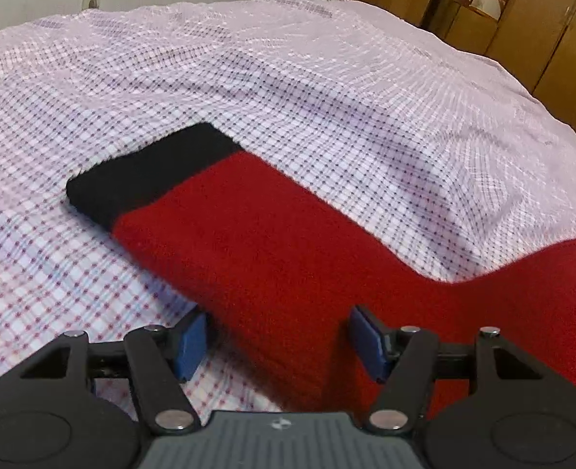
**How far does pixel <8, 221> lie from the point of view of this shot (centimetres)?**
about 15.1 centimetres

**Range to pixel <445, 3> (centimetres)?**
about 239.7 centimetres

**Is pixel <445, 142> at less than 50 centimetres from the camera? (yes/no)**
yes

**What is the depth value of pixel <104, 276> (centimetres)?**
about 15.4 centimetres

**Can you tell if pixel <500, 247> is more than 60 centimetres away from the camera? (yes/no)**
no

